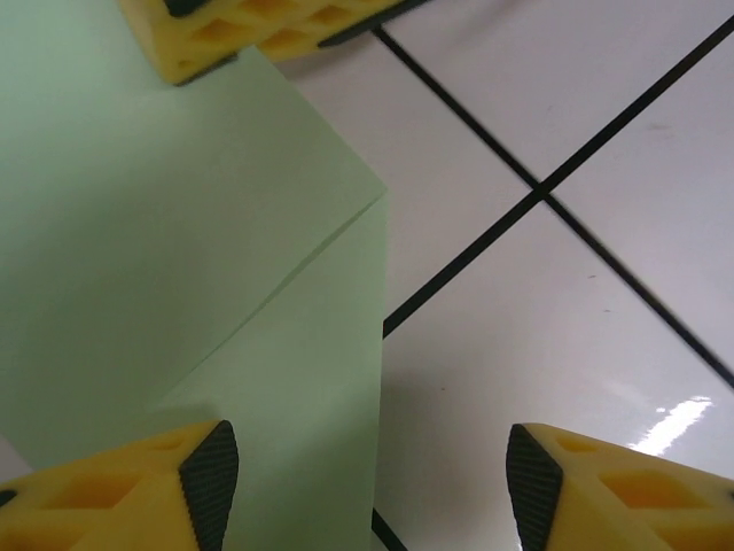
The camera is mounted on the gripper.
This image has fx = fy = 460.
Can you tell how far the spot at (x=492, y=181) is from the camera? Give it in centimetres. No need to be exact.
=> The camera is 14 cm from the spot at (x=492, y=181).
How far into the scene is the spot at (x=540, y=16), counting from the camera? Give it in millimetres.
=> The depth is 149 mm.
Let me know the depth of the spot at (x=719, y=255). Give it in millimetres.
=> I'd estimate 132 mm.
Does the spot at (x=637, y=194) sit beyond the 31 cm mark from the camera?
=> No.
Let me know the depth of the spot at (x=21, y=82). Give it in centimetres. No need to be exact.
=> It's 11 cm away.
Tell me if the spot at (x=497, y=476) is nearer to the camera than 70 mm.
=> No.
